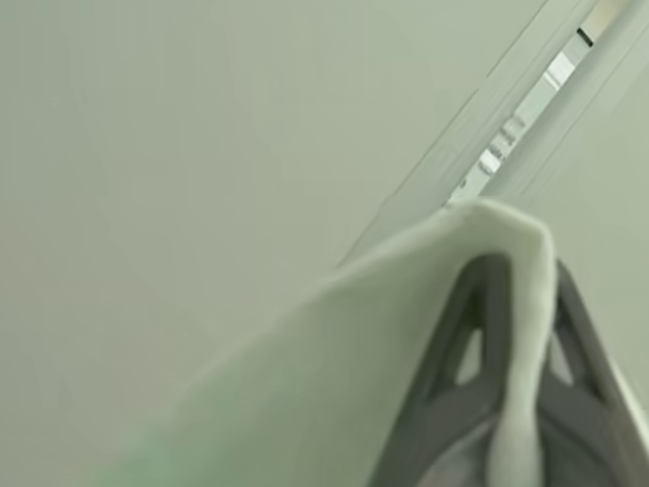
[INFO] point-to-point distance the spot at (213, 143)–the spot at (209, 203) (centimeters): 3
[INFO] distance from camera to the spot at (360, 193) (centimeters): 51
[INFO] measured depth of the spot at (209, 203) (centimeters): 49
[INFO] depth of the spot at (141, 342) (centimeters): 50
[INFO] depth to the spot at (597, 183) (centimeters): 55
